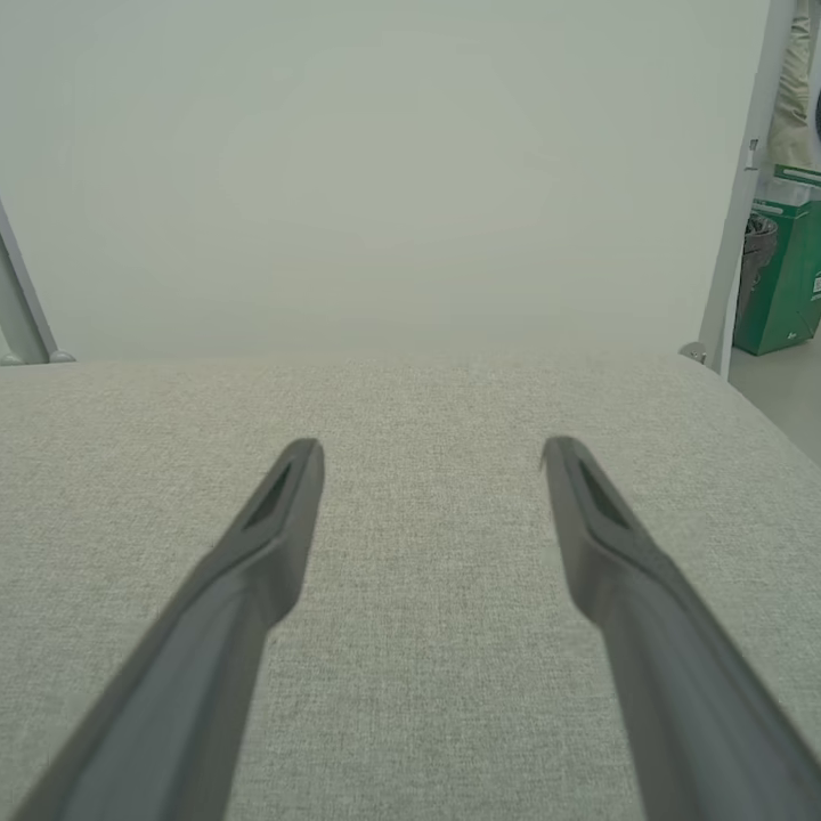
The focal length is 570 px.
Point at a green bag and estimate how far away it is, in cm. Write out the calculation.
Location: (806, 197)
Opposite edges: (770, 351), (812, 171)
Size in the image = sqrt((812 - 770)**2 + (351 - 171)**2) = 185 px
Real size ~ 41.4 cm
Depth = focal length * real size / size in the image = 570 * 41.4 / 185 = 127.6 cm
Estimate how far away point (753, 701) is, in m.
0.058
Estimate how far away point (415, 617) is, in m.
0.237
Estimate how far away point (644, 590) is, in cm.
7.2
